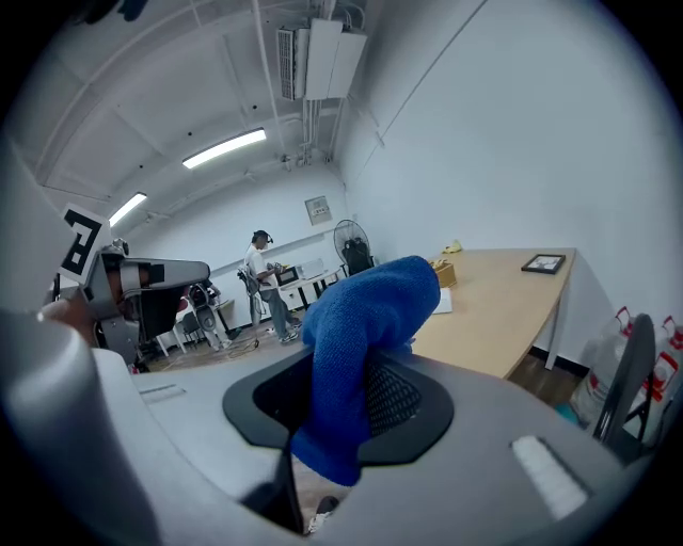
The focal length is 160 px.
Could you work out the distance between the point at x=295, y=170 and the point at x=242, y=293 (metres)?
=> Around 3.02 m.
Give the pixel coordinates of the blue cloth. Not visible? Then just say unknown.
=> x=358, y=342
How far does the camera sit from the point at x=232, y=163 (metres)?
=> Around 2.46 m.
